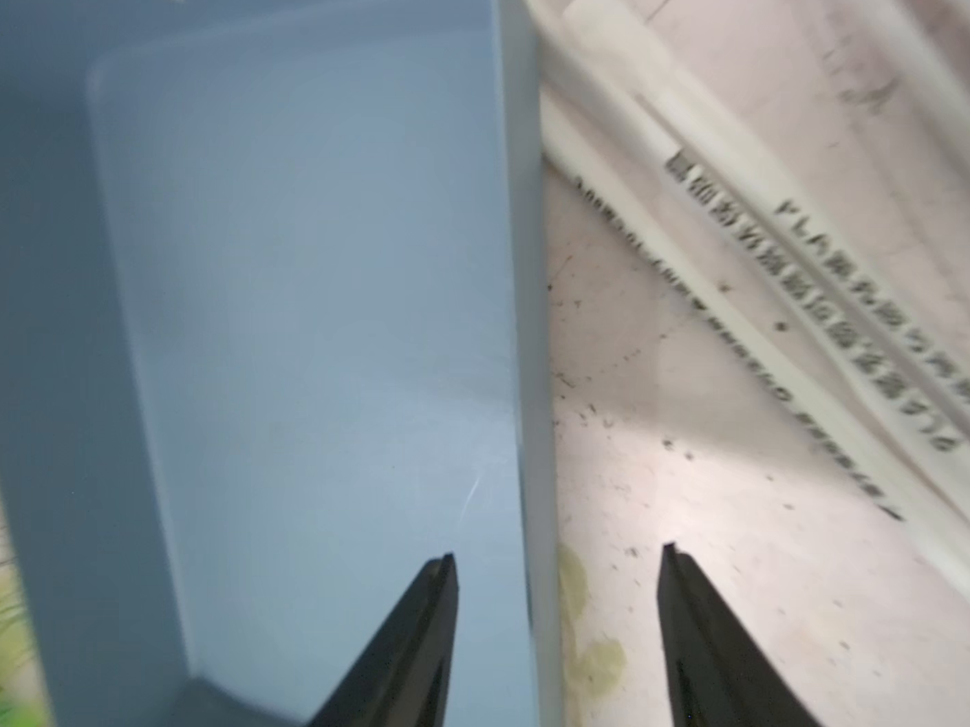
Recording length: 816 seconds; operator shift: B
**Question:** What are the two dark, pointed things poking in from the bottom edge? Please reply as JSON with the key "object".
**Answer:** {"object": "gripper fingers"}

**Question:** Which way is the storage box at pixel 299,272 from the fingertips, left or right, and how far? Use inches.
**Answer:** Just about 3.2 inches left.

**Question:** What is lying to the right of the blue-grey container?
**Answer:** Long white strips with dark printing on them lie to the right of the container.

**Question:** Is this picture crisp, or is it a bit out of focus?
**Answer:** It is a bit out of focus, with soft edges and blurry printed lettering.

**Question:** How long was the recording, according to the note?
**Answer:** 816 seconds

